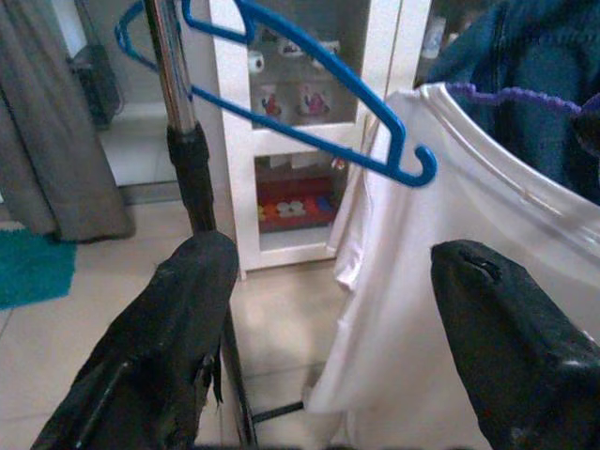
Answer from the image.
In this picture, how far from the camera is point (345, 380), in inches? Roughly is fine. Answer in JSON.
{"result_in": 24}
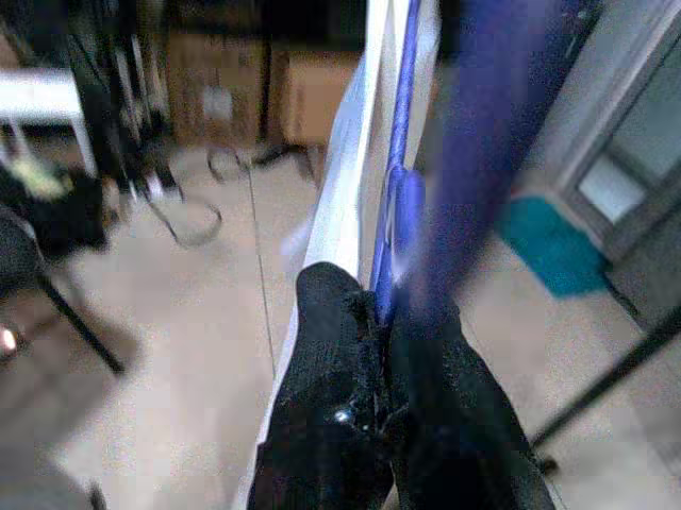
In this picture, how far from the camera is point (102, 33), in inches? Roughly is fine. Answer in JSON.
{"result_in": 47}
